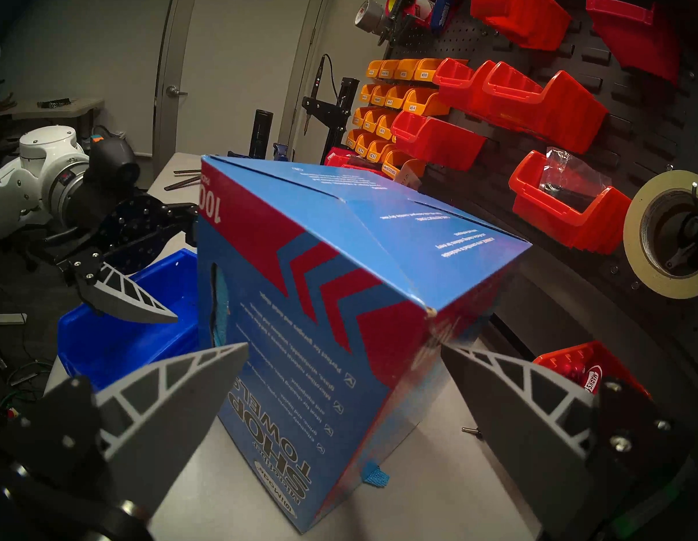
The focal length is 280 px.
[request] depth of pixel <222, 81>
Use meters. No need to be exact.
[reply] Around 1.97 meters.
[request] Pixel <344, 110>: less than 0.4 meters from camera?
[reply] Nope.
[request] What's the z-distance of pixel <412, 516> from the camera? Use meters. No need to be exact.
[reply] Close to 0.23 meters.
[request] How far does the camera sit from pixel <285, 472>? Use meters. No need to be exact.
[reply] It's about 0.18 meters away.
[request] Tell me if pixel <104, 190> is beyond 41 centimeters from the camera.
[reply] Nope.
